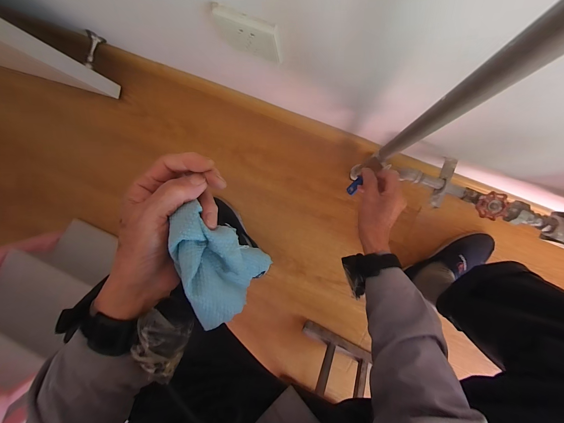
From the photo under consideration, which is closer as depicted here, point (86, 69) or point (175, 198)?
point (175, 198)

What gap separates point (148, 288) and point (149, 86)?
748 millimetres

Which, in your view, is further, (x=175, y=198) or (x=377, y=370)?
(x=377, y=370)

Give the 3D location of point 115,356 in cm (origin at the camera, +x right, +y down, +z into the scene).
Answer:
(-15.4, 13.4, 24.5)

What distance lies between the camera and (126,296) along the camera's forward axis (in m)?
0.240

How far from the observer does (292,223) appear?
743 millimetres

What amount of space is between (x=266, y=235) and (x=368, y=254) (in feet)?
1.194

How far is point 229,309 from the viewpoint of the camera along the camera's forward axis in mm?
238

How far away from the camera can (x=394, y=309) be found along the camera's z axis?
1.234ft

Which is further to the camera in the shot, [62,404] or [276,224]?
[276,224]

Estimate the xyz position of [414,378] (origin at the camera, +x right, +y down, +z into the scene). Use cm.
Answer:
(16.0, 20.2, 32.1)

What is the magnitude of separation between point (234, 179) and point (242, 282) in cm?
51.8

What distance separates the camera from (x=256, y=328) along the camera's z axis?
2.482 ft

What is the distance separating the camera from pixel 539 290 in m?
0.440

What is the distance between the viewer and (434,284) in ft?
1.987

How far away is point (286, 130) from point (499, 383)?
26.52 inches

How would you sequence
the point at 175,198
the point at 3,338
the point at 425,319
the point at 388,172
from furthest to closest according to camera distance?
the point at 3,338, the point at 388,172, the point at 425,319, the point at 175,198

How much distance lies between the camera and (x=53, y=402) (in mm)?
252

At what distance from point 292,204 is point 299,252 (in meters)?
0.136

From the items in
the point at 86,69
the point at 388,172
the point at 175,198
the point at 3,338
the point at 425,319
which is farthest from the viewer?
the point at 3,338

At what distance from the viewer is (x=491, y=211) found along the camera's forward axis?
1.475 ft

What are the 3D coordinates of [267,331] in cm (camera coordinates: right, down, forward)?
(-4.1, 34.6, 76.1)

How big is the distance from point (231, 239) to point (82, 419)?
9.07 inches
